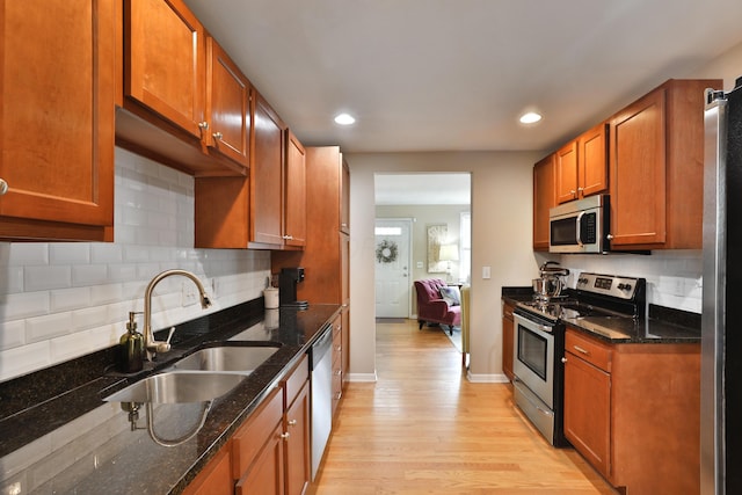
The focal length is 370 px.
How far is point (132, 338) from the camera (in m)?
1.33
